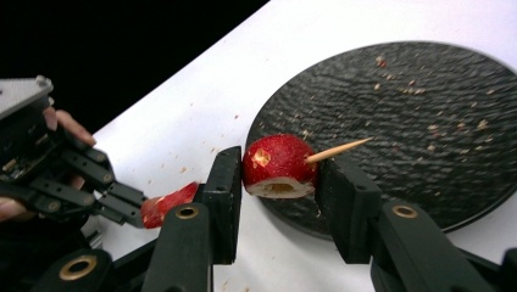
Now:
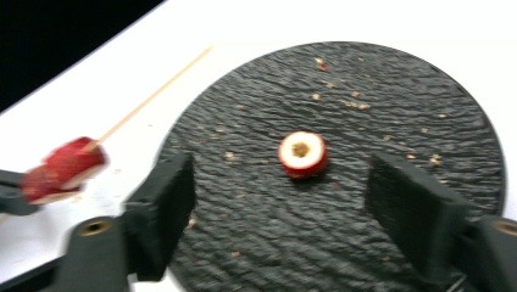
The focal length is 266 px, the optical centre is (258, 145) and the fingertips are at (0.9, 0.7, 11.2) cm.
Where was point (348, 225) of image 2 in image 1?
[405, 176]
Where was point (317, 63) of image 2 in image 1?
[377, 61]
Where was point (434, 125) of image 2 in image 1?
[483, 100]
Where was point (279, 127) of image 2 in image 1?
[346, 111]
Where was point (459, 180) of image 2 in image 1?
[503, 137]
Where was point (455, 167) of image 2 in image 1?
[501, 128]
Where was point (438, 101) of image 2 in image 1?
[486, 81]
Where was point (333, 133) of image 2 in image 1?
[393, 113]
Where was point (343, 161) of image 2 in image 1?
[401, 132]
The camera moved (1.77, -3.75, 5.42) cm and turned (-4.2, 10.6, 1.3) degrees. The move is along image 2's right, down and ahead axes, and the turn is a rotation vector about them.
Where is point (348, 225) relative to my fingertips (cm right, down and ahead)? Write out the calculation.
Same point in image 1: (405, 176)
Lens distortion: small
With the camera's turn undone = (405, 176) rotated by (4.2, -10.6, -1.3) degrees = (346, 152)
Shift in y = 152 - 225 = -73 px
Pixels from centre = 152 - 145 = 7 px
Depth = (focal length * move down - pixels from centre * move ahead) / shift = (266 * (-3.75) - 7 * 5.42) / (-73) = (-997.5 - 37.94) / (-73) = -1035.44 / (-73) = 14.2 cm
Right of the camera = (x - centre x) * depth / focal length = (348 - 258) * 14.2 / 266 = 4.8 cm
Down from the camera = (y - centre y) * depth / focal length = (225 - 145) * 14.2 / 266 = 4.3 cm
From the fingertips = (right, down, depth) - fingertips = (4.8, 4.3, 14.2) - (0.9, 0.7, 11.2) = (3.9, 3.6, 3.0) cm
Between the fingers? no
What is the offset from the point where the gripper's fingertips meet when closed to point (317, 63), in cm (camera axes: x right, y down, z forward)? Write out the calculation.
Same point in image 1: (377, 61)
Lens distortion: small
With the camera's turn undone = (377, 61) rotated by (4.2, -10.6, -1.3) degrees = (322, 43)
Shift in y = 43 - 63 = -20 px
Pixels from centre = 43 - 145 = -102 px
Depth = (focal length * move down - pixels from centre * move ahead) / shift = (266 * (-3.75) - (-102) * 5.42) / (-20) = (-997.5 - (-552.84)) / (-20) = -444.66 / (-20) = 22.2 cm
Right of the camera = (x - centre x) * depth / focal length = (317 - 258) * 22.2 / 266 = 4.9 cm
Down from the camera = (y - centre y) * depth / focal length = (63 - 145) * 22.2 / 266 = -6.8 cm
From the fingertips = (right, down, depth) - fingertips = (4.9, -6.8, 22.2) - (0.9, 0.7, 11.2) = (4.0, -7.5, 11.0) cm
Between the fingers? no
